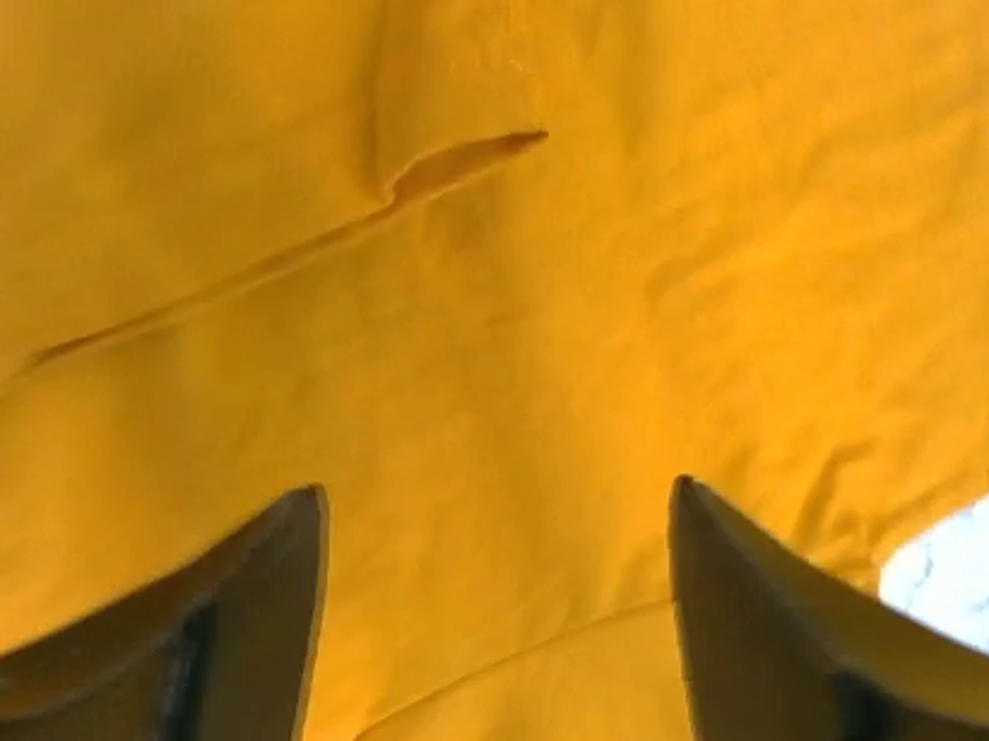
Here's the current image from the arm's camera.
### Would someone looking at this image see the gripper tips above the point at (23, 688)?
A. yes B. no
A

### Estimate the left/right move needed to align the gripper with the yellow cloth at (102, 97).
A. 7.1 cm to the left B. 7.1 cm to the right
A

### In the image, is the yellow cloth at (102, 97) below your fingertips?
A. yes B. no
B

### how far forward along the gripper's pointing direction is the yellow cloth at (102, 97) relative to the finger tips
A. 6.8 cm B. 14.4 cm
A

